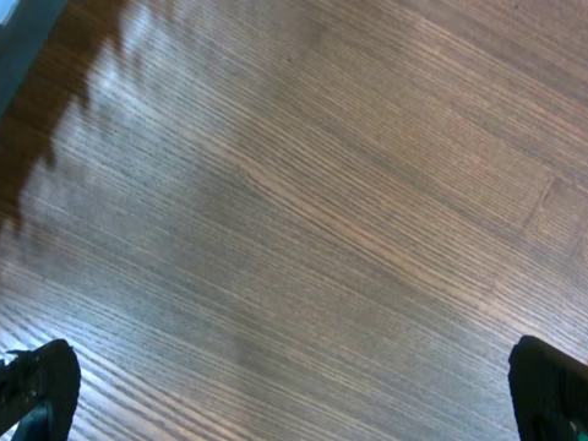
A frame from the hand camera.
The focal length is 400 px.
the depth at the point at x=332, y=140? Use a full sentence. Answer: The camera is separated from the point at x=332, y=140 by 22.9 cm.
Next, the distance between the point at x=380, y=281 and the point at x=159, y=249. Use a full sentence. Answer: The distance of the point at x=380, y=281 from the point at x=159, y=249 is about 12.6 cm.
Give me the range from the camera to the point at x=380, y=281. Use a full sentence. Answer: Relative to the camera, the point at x=380, y=281 sits at a depth of 23.0 cm.
